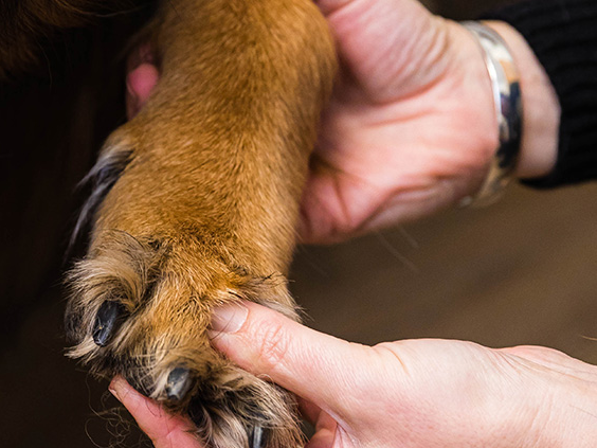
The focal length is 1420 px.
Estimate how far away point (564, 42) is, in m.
0.516
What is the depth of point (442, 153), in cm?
50.3
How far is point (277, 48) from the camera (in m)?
0.428
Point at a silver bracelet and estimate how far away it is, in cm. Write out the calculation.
Position in the image: (502, 112)
Edges: (493, 201), (498, 34)
Span in the image = √((498 - 493)² + (201 - 34)²) = 167 px
Physical span ≈ 6.0 cm
Depth = focal length × physical span / span in the image = 1420 × 6.0 / 167 = 51.0 cm
